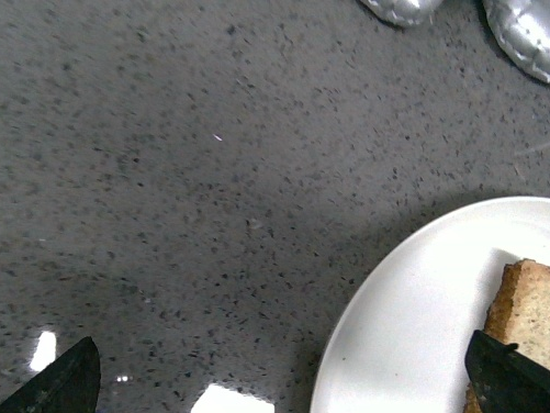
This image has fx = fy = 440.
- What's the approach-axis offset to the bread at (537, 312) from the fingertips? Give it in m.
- 0.063 meters.
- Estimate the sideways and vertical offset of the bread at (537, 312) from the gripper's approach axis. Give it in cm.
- Right 11.0 centimeters and down 3.4 centimeters.
